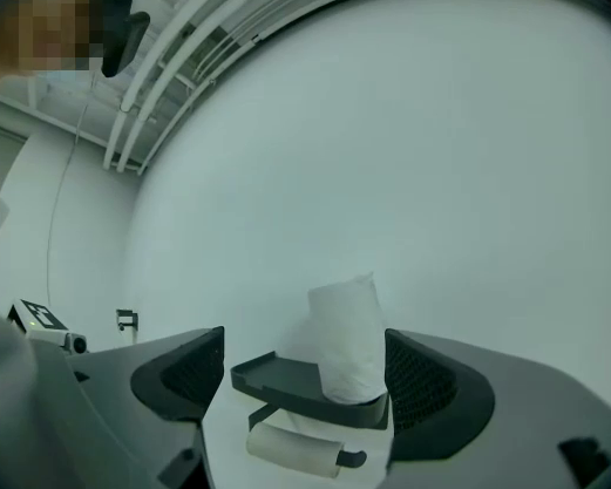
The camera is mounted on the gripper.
Depth estimate for the spot at pixel (393, 235), please. -> 0.205 meters
Depth estimate for the spot at pixel (169, 129), please. -> 1.099 meters
Depth estimate for the spot at pixel (228, 250), please. -> 0.357 meters
Depth estimate for the spot at pixel (243, 226), please. -> 0.348 meters
Depth estimate for the spot at pixel (260, 374), please. -> 0.173 meters
